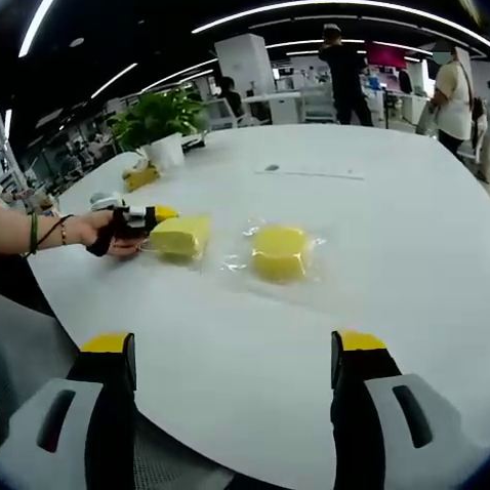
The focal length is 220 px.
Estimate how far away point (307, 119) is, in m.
2.66
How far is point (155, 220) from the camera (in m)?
0.39
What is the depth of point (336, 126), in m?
0.84
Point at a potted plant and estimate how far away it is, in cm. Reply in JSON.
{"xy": [151, 128], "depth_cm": 63.9}
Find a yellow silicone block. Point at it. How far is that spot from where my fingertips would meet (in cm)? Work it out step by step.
Where the fingertips would meet: pixel (251, 328), depth: about 12.8 cm
Yellow silicone block: pixel (278, 246), depth: about 28.6 cm
Ahead = object depth - fingertip depth = 28.6 - 12.8 = 15.8 cm
Right of the fingertips: about 4.9 cm
Down from the fingertips: about -4.7 cm
Straight-line distance = sqrt(ahead^2 + right^2 + down^2) = sqrt(15.8^2 + 4.9^2 + (-4.7)^2) = 17.2 cm
